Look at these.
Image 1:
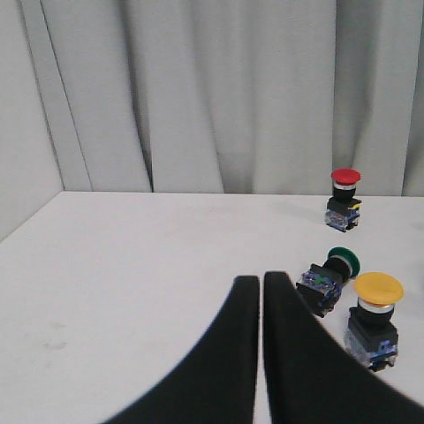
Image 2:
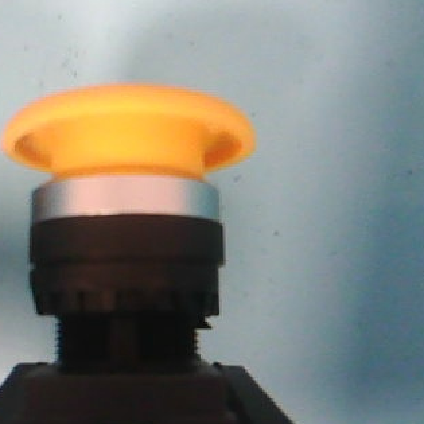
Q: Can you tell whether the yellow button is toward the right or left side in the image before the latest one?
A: right
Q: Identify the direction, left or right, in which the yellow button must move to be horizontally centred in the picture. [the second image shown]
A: right
